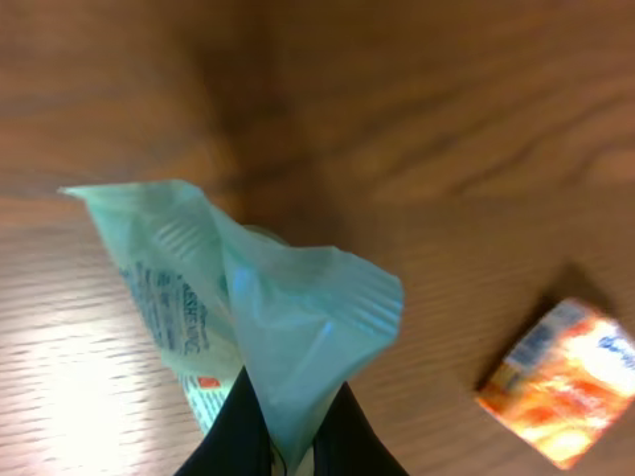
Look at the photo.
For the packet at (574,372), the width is 7.3 centimeters.
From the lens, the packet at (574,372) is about 21.1 centimeters away.
